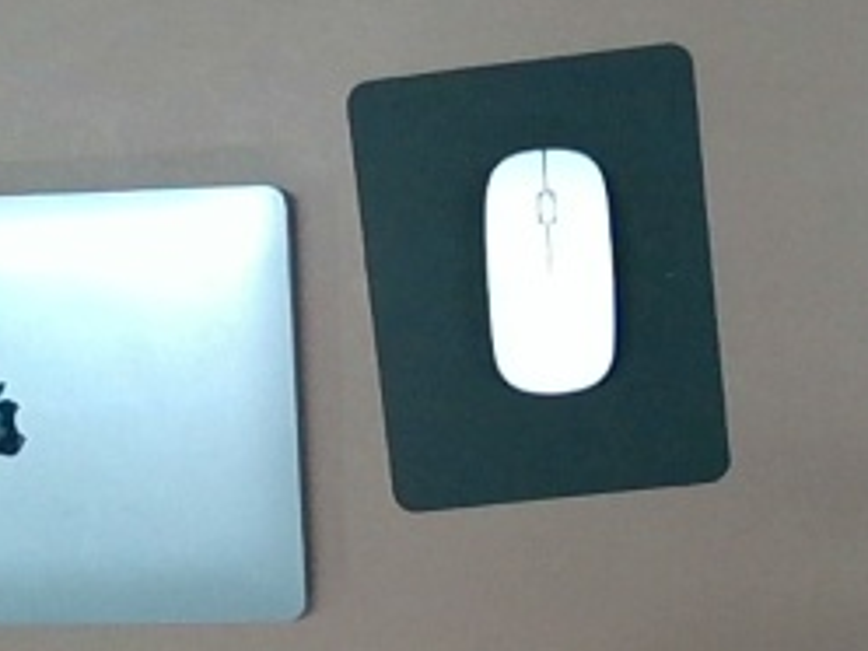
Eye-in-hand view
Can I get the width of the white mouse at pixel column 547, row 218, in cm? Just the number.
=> 5.7
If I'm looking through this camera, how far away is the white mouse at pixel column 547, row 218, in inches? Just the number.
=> 24.8
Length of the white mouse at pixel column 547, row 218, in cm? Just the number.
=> 11.4
